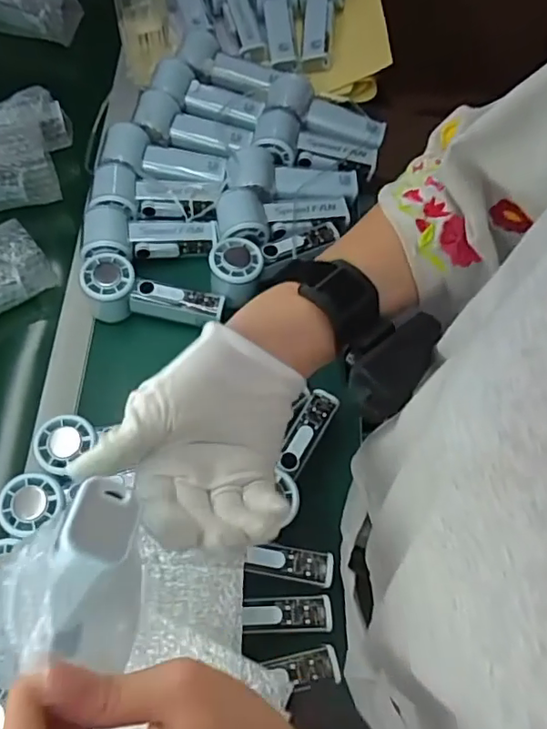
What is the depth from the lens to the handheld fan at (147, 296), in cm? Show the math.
Edge pixels: (81, 264), (219, 320)
Actual size across the line of sight ≈ 16.4 cm
Apparent size = √((219 - 81)² + (320 - 264)²) = 149 px
Focal length ≈ 550 px
Distance = focal length × actual size / apparent size = 550 × 16.4 / 149 = 60.5 cm
